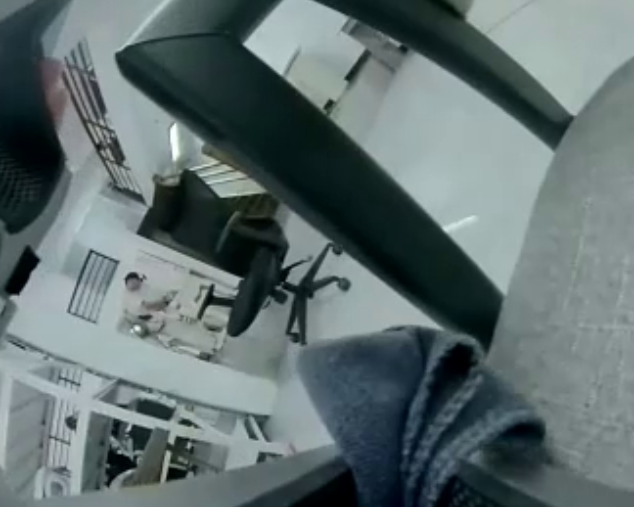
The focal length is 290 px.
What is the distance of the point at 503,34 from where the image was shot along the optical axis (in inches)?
48.52

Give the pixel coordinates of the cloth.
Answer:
(411, 414)

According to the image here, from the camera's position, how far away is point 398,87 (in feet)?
8.373

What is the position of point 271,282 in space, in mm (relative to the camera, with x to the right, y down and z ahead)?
(-226, 140, 1460)

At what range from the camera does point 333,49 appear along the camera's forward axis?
3427mm

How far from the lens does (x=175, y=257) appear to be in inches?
158.37

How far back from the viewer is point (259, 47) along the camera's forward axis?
12.358 ft

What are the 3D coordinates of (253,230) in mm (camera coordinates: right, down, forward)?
(-316, -118, 1508)

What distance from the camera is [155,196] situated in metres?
1.722

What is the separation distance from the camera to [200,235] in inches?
71.48

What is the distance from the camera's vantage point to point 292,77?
3600 mm
